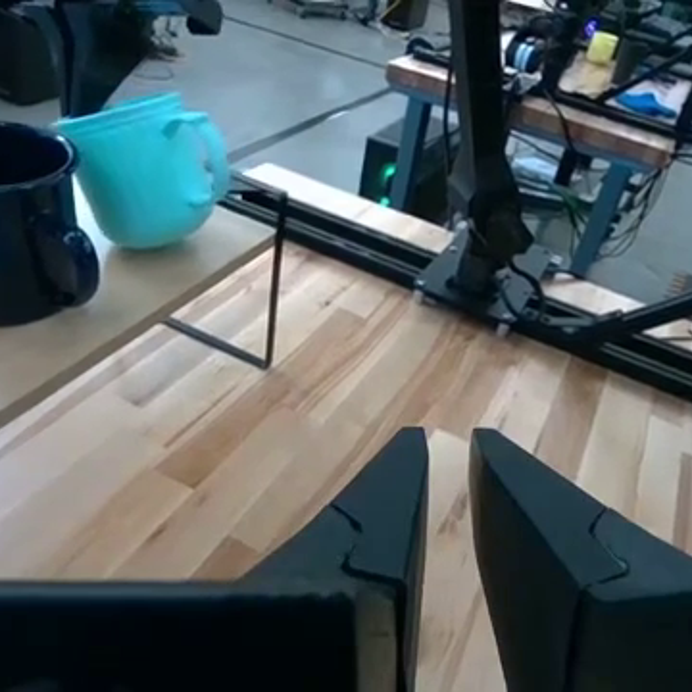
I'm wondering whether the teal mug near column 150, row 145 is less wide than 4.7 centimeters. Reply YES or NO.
NO
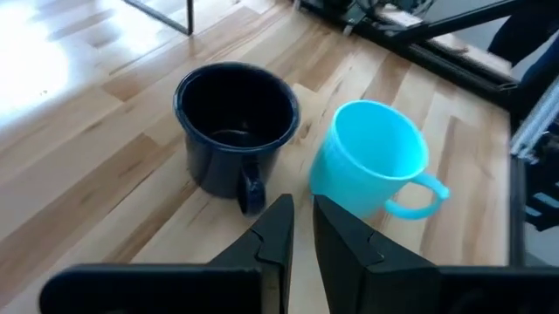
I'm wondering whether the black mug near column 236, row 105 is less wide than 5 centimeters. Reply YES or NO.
NO
